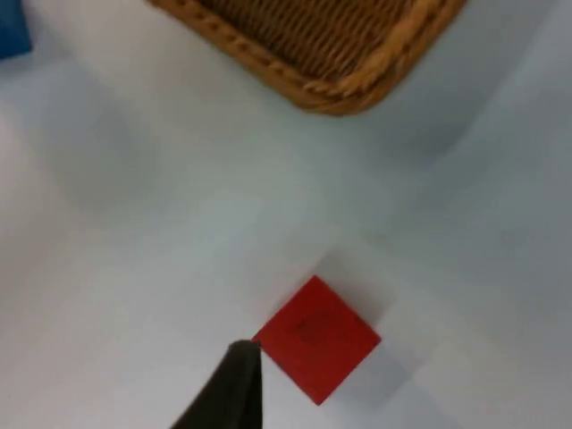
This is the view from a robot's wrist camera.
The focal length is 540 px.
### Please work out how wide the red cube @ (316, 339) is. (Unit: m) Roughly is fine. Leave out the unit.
0.05

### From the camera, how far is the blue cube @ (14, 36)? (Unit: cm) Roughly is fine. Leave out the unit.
35

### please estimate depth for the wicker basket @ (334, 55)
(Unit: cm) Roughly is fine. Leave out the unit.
35

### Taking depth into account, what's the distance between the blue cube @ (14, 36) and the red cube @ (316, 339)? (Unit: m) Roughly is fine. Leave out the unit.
0.27

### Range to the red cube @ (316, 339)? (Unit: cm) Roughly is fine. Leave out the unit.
28

